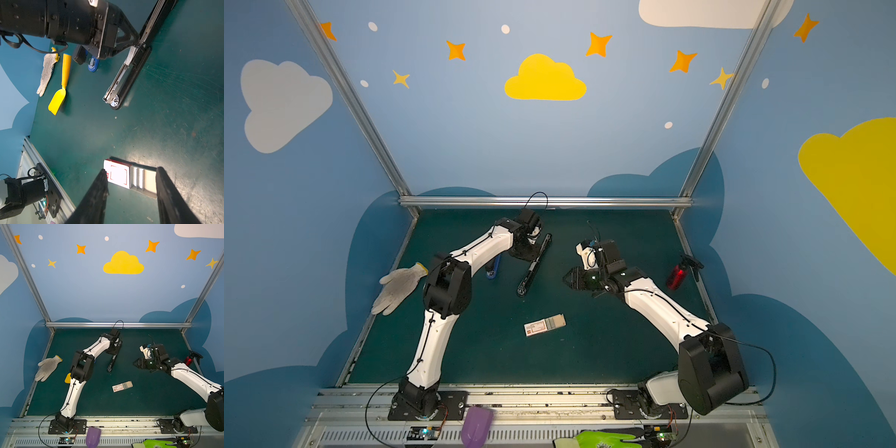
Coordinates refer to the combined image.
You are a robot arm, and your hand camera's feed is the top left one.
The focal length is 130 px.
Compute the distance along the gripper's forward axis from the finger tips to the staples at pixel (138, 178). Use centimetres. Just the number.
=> 9
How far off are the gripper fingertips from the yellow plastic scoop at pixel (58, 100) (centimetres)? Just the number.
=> 43
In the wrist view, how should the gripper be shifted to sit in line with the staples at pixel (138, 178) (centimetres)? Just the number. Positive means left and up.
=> [-2, -14]
